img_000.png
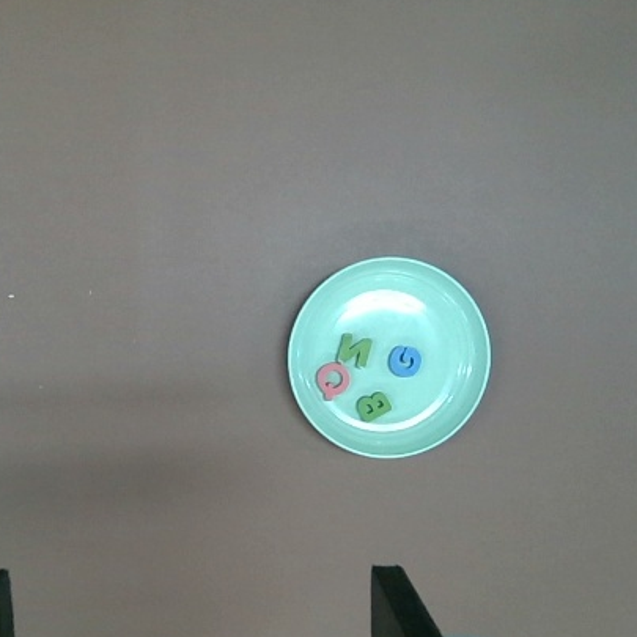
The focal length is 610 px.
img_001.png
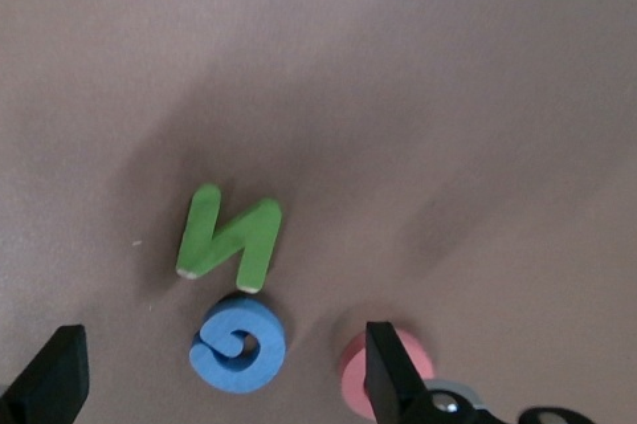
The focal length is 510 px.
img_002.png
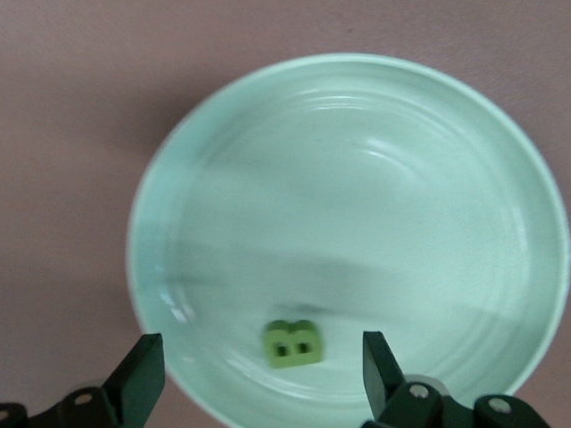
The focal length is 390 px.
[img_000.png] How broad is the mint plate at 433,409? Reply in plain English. About 7.9 inches, judging by the image.
